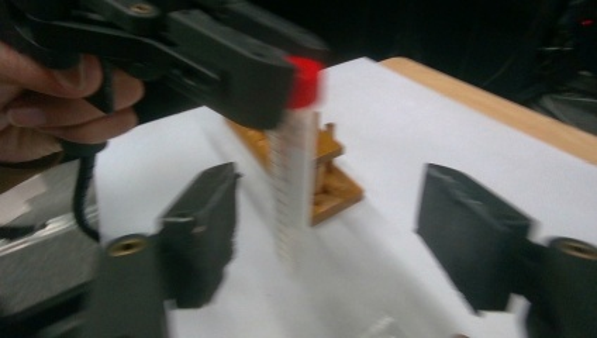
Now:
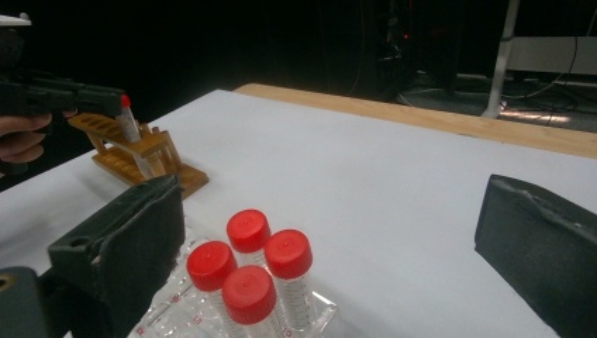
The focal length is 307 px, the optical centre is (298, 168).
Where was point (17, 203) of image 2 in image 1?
[145, 148]
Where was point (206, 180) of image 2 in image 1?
[360, 198]
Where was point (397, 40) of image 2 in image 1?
[575, 25]
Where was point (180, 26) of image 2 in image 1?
out of view
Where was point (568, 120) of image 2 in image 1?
out of view
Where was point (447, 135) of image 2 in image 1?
out of view
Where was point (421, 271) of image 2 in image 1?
out of view
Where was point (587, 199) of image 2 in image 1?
out of view
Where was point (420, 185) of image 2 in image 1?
out of view
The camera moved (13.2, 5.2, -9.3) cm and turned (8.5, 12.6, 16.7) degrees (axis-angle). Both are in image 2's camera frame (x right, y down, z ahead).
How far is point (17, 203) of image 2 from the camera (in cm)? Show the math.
In image 1: (145, 148)
Lens distortion: small
Without the rotation = (145, 148) rotated by (-8.5, -12.6, -16.7) degrees = (55, 257)
Disparity in y = 257 - 203 = 54 px
Pixels from centre = 257 - 168 = 89 px
Depth = (focal length * move down - pixels from centre * move ahead) / disparity = (307 * 5.2 - 89 * (-9.3)) / 54 = (1596.4 - (-827.7)) / 54 = 2424.1 / 54 = 44.9 cm
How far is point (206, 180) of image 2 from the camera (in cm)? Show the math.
In image 1: (360, 198)
Lens distortion: small
Without the rotation = (360, 198) rotated by (-8.5, -12.6, -16.7) degrees = (306, 234)
Disparity in x = 306 - 206 = 100 px
Pixels from centre = 306 - 298 = 8 px
Depth = (focal length * move right - pixels from centre * move ahead) / disparity = (307 * 13.2 - 8 * (-9.3)) / 100 = (4052.4 - (-74.4)) / 100 = 4126.8 / 100 = 41.3 cm
